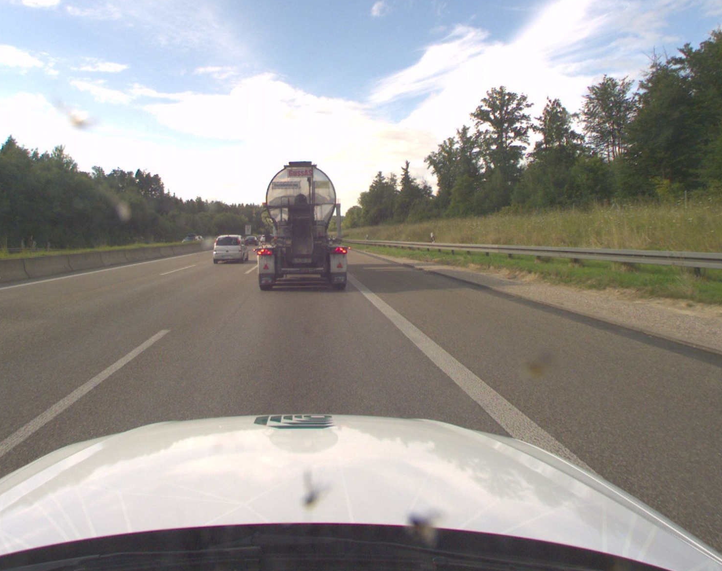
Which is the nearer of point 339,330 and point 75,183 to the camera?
point 339,330

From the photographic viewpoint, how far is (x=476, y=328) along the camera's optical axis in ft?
26.1

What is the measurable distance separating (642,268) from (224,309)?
10.3 m

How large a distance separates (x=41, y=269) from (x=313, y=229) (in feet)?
41.2

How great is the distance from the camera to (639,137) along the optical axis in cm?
5165

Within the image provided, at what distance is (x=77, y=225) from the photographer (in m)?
62.9

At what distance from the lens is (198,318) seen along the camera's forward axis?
847 cm

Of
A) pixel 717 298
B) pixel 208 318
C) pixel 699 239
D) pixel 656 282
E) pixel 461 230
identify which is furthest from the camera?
pixel 461 230

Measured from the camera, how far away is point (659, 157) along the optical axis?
4898cm

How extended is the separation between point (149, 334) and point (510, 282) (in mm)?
10588

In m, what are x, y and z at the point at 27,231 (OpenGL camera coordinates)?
(-39.01, 5.96, -49.72)

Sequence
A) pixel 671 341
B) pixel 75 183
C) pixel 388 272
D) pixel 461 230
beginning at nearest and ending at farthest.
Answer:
pixel 671 341, pixel 388 272, pixel 461 230, pixel 75 183

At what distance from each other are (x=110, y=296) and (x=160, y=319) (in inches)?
173

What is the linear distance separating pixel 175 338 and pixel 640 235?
15.4 m

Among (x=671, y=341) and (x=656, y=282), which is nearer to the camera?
(x=671, y=341)

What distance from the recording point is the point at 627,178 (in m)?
51.0

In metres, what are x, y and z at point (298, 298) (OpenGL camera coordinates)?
(-1.59, -0.29, -11.35)

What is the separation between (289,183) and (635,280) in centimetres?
846

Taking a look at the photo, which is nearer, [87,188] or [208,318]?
[208,318]

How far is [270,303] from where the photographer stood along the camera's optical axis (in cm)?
1034

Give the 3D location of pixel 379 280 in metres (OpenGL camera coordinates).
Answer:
(0.46, 0.21, -15.63)

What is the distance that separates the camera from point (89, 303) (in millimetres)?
10307

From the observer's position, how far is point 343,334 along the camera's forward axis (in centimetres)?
730
